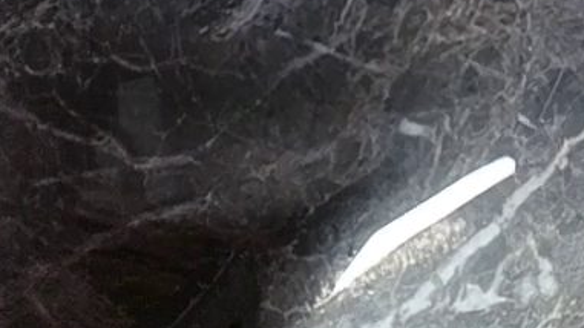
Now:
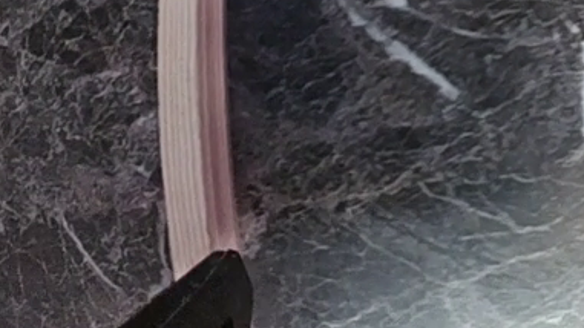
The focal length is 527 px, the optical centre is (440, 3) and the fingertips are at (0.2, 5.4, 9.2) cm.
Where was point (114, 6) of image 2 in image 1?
out of view
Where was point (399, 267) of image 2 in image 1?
out of view
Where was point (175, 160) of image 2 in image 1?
out of view
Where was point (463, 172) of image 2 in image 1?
[23, 53]
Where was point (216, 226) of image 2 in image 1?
out of view
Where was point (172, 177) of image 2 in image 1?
out of view
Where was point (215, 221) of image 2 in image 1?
out of view
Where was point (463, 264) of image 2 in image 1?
[46, 232]
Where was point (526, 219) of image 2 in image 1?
[148, 144]
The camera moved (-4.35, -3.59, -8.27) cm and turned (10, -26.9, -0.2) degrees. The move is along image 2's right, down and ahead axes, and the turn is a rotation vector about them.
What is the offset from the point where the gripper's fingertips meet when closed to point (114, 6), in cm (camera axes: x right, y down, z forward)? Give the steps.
Same point in image 1: out of view, so can't triangulate
Depth ≈ 17.3 cm
Right of the camera ≈ -12.3 cm
Down from the camera ≈ 0.1 cm
Offset = (right, down, depth) - fingertips = (-12.3, 0.1, 17.3) - (0.2, 5.4, 9.2) = (-12.5, -5.3, 8.1) cm
Between the fingers? no
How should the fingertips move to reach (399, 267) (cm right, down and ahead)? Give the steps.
Same point in image 1: out of view, so can't triangulate
Depth ≈ 16.9 cm
Right of the camera ≈ -1.4 cm
Down from the camera ≈ 9.3 cm
Offset = (right, down, depth) - fingertips = (-1.4, 9.3, 16.9) - (0.2, 5.4, 9.2) = (-1.6, 3.9, 7.7) cm
Between the fingers? no
